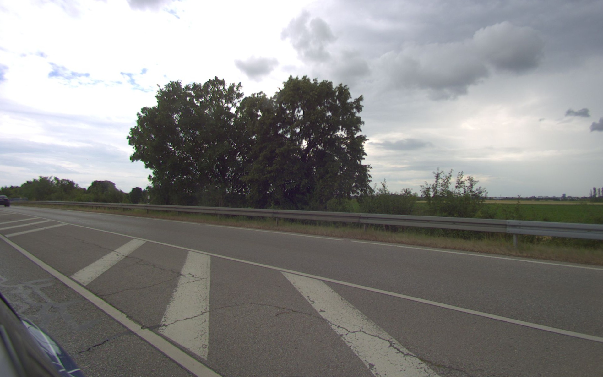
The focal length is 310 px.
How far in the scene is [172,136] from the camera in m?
21.4

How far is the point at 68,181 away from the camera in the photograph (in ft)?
195

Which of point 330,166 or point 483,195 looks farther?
point 330,166

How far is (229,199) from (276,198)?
362 cm

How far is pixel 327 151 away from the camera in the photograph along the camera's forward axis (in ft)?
57.4

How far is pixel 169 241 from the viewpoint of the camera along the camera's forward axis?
9.44 m

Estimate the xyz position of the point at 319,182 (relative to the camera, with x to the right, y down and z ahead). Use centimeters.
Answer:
(126, -25, 1712)

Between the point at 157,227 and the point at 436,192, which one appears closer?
the point at 436,192

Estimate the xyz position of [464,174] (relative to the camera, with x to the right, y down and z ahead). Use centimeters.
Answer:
(557, -42, 1038)

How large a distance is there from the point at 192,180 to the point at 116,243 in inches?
523

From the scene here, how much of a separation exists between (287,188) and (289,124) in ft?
15.0

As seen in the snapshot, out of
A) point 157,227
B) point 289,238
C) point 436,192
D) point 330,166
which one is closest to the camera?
point 289,238

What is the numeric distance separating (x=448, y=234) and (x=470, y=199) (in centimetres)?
125

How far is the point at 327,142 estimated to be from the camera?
17953mm

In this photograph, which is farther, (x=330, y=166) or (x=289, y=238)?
(x=330, y=166)

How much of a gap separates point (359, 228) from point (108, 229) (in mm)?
10141

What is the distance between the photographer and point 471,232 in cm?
986

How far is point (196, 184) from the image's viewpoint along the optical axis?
866 inches

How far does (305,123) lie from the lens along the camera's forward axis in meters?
18.3

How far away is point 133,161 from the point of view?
77.0 feet

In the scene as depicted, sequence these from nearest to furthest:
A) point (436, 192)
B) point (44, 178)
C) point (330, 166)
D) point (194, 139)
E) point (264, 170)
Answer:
point (436, 192), point (330, 166), point (264, 170), point (194, 139), point (44, 178)

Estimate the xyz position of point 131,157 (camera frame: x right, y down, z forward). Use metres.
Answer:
(-12.28, -2.16, 23.32)

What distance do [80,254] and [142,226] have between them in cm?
656
